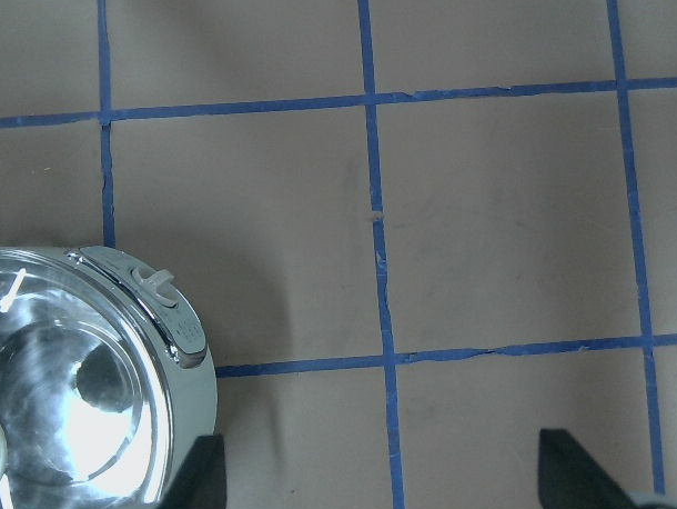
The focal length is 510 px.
Operator: How far apart are the spot at pixel (385, 37) and the spot at pixel (280, 13) in real space, point to point in millimetres? Number only.
Robot: 99
Operator: How far does the spot at pixel (280, 13) lie from the point of view of this shot in millimetres? Number only.
Robot: 470
Operator: depth from camera for the spot at pixel (39, 192)
In millimetres, please. Number only.
Robot: 462
Operator: i need the depth for the spot at pixel (471, 382)
In millimetres, please. Number only.
Robot: 457
Operator: How far away from the viewer does the spot at pixel (30, 20) sit in millimetres? Number only.
Robot: 468
Operator: how far away is the spot at pixel (471, 382) from the spot at pixel (39, 192)
In millimetres, please. Number only.
Robot: 422
Operator: Depth of the spot at pixel (385, 37) from the viewer in millimetres? Number only.
Robot: 470
